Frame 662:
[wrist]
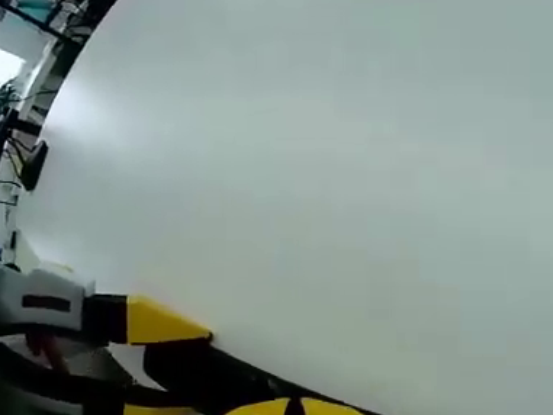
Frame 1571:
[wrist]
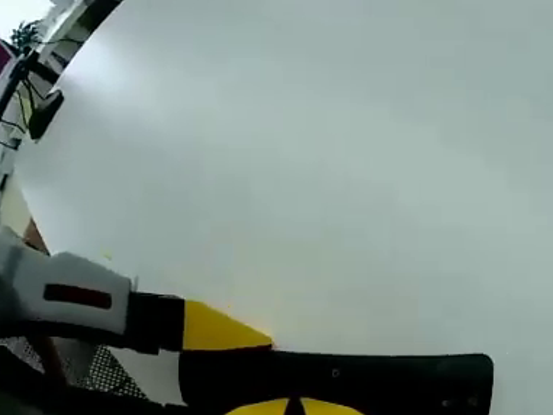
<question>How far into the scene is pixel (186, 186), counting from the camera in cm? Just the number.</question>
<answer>20.1</answer>
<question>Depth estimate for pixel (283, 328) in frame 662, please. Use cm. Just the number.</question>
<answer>13.9</answer>
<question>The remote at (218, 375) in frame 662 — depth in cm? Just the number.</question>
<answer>13.3</answer>
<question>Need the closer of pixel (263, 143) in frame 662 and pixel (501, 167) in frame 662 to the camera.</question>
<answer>pixel (501, 167) in frame 662</answer>
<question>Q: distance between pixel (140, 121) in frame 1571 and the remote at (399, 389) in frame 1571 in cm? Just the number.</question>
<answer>28.6</answer>
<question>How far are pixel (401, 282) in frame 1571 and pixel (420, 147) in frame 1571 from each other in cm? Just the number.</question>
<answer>7.1</answer>
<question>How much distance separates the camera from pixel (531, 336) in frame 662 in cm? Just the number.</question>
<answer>8.3</answer>
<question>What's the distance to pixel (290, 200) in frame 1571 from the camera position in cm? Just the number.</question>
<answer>16.5</answer>
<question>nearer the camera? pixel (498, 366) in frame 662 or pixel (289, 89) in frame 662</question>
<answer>pixel (498, 366) in frame 662</answer>
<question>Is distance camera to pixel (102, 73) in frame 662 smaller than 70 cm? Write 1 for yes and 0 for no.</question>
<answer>1</answer>
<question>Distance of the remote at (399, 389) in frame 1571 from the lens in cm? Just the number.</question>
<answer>9.9</answer>
